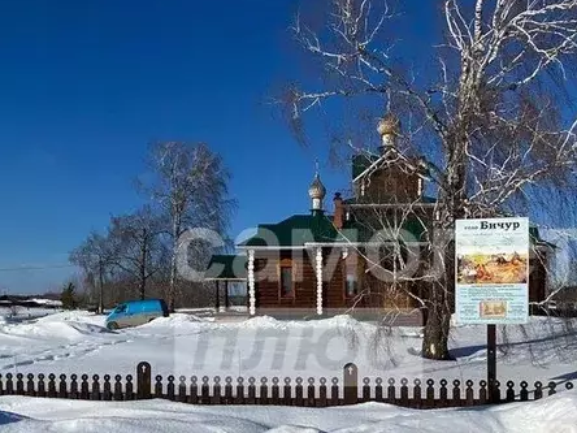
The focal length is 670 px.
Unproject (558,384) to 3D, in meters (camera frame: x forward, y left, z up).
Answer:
(10.66, -4.61, -2.85)

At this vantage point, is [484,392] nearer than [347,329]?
Yes

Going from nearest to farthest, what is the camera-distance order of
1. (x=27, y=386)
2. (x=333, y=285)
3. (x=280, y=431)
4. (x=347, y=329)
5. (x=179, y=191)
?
(x=280, y=431)
(x=27, y=386)
(x=347, y=329)
(x=333, y=285)
(x=179, y=191)

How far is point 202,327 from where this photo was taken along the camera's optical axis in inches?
1097

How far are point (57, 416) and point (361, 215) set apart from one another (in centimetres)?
857

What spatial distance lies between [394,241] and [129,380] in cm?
562

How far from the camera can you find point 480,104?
12.7 meters

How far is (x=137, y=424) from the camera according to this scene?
7611mm

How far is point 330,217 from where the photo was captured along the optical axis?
3272 cm

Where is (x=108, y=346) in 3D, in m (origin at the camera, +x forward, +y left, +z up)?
(22.58, 5.88, -4.38)

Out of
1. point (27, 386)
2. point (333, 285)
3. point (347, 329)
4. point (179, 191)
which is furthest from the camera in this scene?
point (179, 191)

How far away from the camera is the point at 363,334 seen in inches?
814

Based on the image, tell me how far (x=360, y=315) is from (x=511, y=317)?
18.6 meters

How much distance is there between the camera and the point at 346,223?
3207cm

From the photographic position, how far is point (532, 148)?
40.1 ft

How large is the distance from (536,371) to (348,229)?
15.3 meters

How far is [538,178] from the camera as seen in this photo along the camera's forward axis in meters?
12.4

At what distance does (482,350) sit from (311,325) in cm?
989

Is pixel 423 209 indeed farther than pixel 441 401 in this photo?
Yes

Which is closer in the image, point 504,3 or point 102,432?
point 102,432

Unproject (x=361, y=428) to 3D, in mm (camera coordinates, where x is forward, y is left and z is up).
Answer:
(6242, -716, -2063)

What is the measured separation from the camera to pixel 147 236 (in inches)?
1813

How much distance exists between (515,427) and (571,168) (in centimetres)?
777
